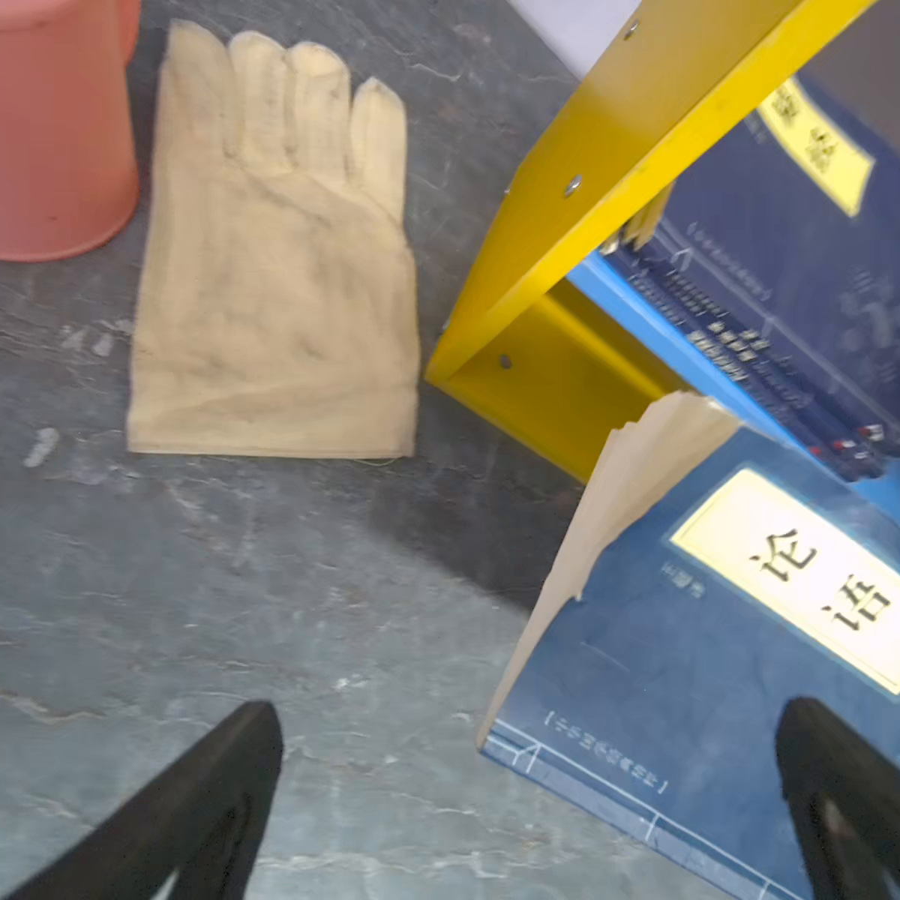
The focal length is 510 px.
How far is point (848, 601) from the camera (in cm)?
15.1
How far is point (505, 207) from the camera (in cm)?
36.6
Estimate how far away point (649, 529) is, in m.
0.146
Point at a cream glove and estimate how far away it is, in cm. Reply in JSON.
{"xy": [277, 342], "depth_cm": 26.7}
